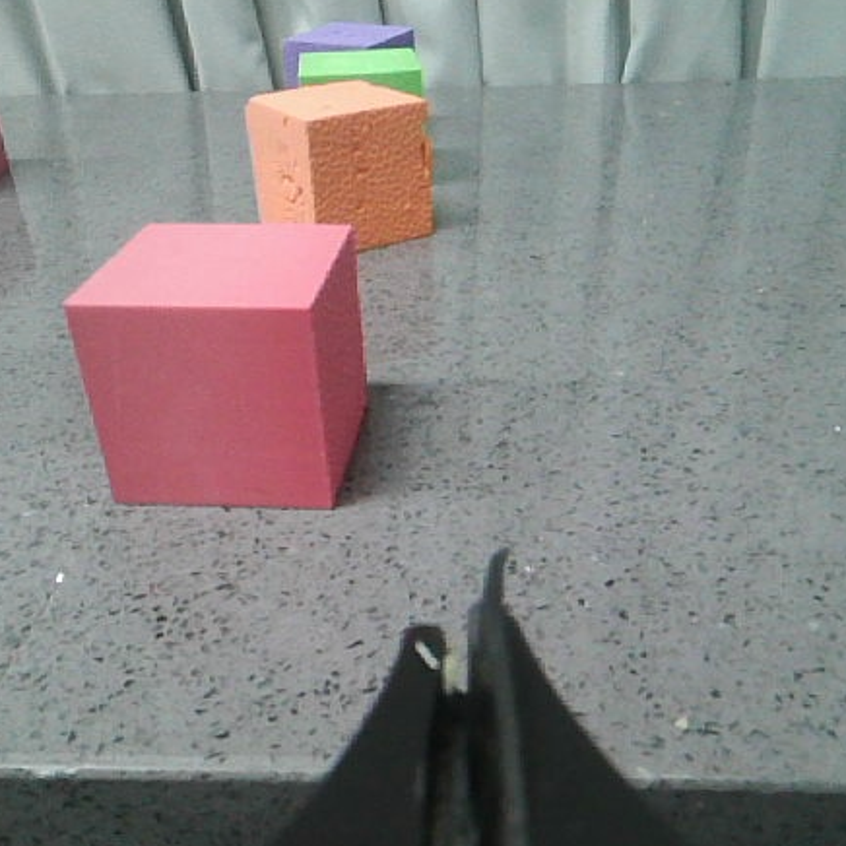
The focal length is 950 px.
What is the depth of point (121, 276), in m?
0.25
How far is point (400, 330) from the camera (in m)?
0.36
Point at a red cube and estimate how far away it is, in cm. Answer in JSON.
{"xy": [216, 330], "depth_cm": 23.4}
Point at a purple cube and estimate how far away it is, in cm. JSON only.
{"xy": [338, 37], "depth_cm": 57.3}
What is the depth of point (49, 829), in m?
0.19
